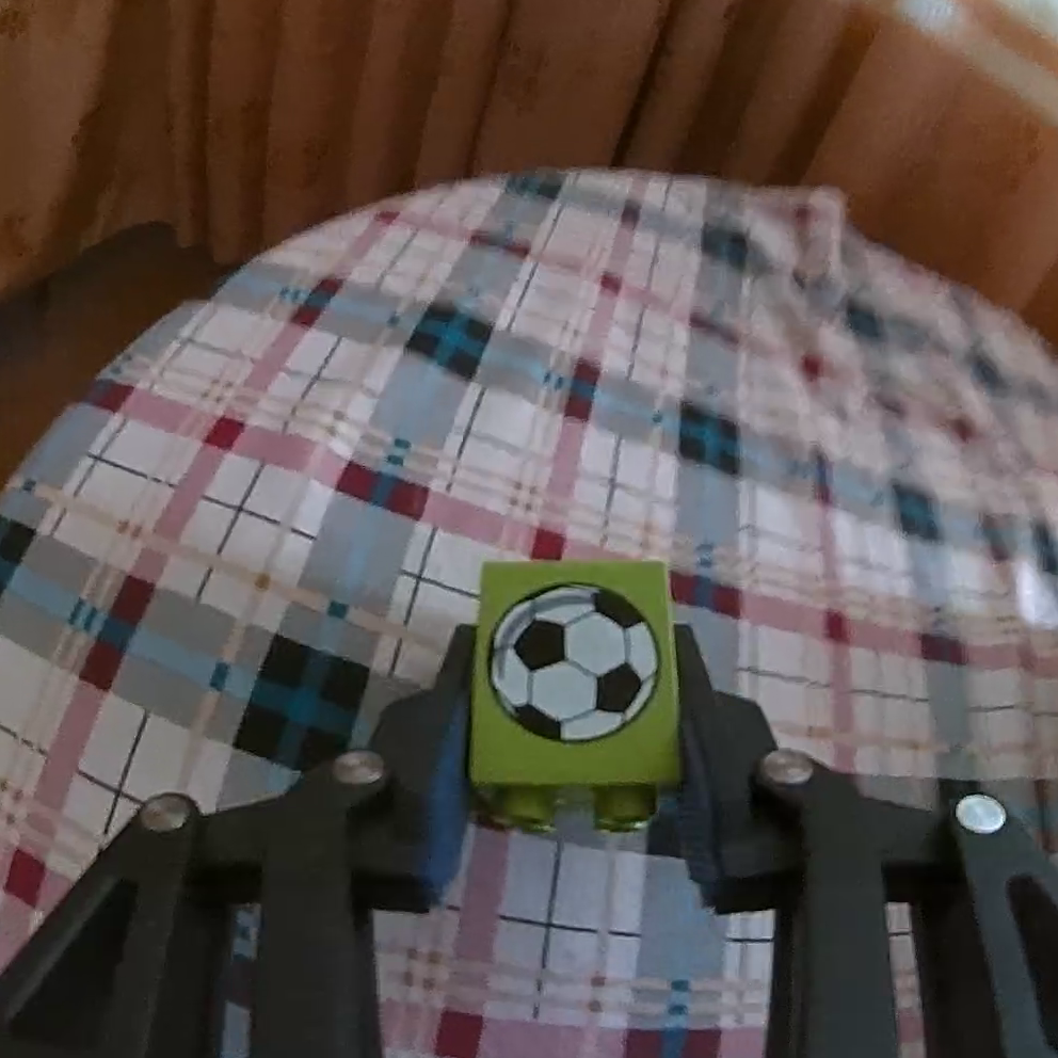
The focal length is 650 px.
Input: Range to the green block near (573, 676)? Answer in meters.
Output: 0.096 meters
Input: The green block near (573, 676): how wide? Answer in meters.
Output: 0.031 meters
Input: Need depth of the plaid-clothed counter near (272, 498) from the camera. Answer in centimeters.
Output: 13.4 centimeters
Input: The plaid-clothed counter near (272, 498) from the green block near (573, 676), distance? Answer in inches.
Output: 3.2 inches
